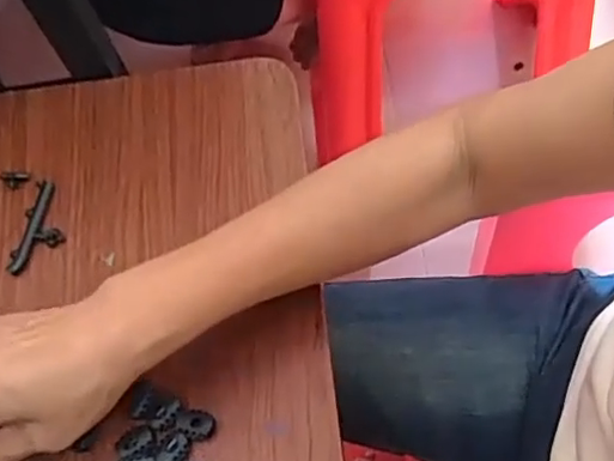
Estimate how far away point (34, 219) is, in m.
0.483
